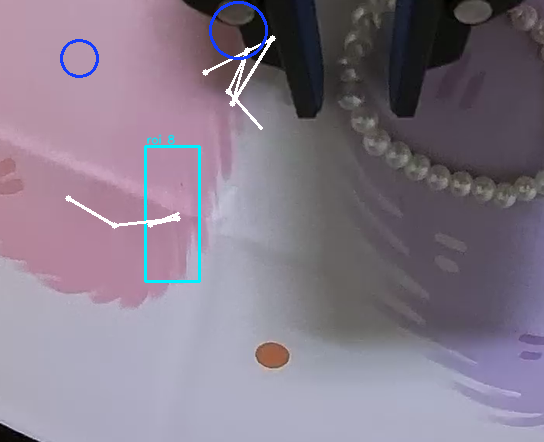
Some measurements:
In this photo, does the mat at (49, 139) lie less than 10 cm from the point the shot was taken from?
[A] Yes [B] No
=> B
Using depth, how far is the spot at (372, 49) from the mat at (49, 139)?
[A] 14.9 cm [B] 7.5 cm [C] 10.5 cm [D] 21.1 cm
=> C
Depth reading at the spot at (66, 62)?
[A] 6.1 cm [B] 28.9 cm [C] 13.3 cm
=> C
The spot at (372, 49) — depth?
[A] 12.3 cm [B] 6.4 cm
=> A
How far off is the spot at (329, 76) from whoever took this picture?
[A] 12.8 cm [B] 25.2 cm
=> A
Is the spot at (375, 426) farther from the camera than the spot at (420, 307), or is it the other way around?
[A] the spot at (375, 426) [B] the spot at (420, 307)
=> A
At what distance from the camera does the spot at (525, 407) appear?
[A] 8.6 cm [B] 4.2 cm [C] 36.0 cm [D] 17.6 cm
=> D
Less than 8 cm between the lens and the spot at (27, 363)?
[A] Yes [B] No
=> B
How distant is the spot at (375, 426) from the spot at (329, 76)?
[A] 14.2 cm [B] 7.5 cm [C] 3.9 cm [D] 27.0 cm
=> A
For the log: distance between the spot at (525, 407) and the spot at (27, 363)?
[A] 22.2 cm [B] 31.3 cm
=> A
